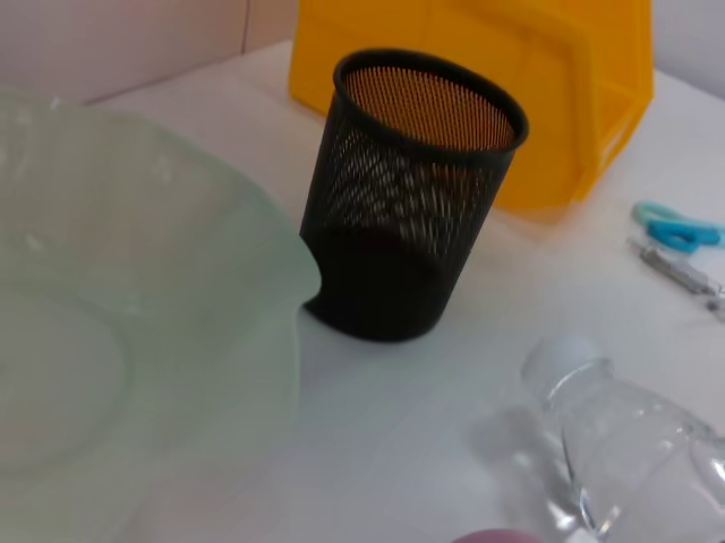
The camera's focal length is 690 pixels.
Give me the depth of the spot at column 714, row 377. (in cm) About 35.9cm
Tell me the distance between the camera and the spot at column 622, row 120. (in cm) About 43.3cm
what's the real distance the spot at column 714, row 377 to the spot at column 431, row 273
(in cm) About 17.1cm
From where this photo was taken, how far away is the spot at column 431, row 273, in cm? About 30.1cm
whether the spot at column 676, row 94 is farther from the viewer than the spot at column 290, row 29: Yep
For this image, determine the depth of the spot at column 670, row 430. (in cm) About 24.1cm
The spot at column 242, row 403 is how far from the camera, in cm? About 22.5cm
